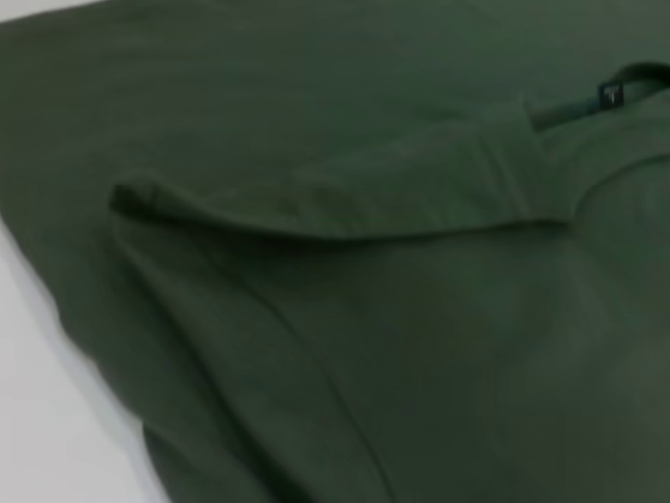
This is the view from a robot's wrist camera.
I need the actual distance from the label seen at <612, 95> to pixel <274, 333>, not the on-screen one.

The distance is about 268 mm.

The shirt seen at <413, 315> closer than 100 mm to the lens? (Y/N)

N.

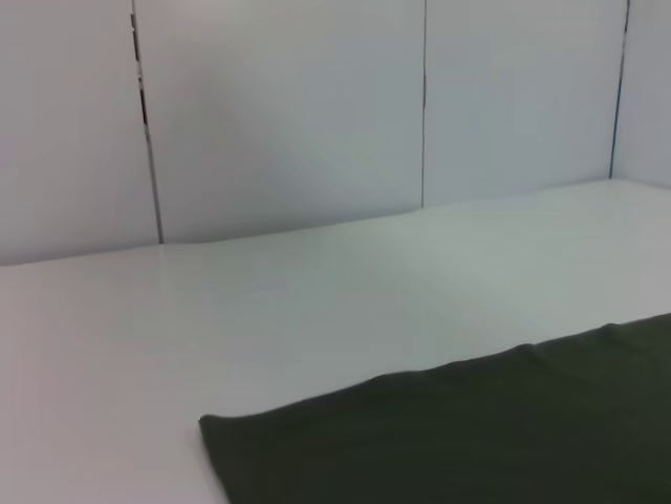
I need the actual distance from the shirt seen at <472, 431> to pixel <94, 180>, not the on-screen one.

The distance is about 573 mm.

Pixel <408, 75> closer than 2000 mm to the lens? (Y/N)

Y.

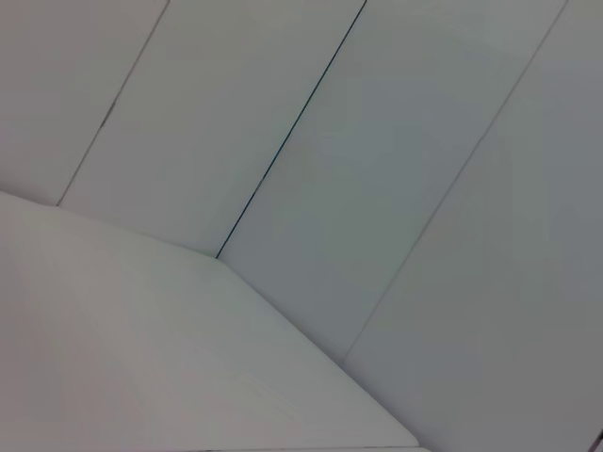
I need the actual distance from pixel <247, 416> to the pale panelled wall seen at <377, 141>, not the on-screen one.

The distance is about 638 mm.

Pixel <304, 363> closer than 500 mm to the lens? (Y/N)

N.

